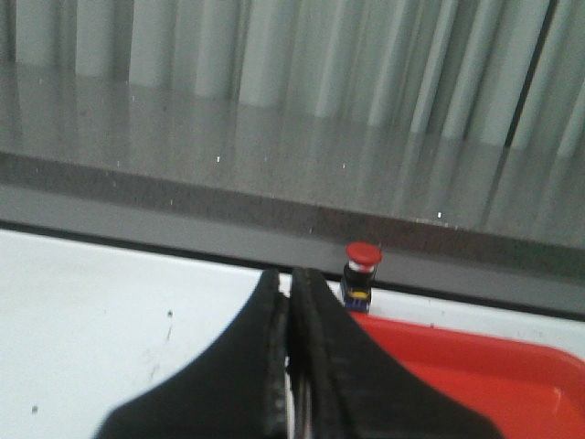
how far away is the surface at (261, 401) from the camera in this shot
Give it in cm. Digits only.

6.3

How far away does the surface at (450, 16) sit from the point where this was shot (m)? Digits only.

1.006

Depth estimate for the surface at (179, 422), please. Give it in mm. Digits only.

57

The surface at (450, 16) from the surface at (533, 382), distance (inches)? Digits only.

32.6

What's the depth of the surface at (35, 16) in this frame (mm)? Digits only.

1079

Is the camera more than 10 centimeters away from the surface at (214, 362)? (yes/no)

no

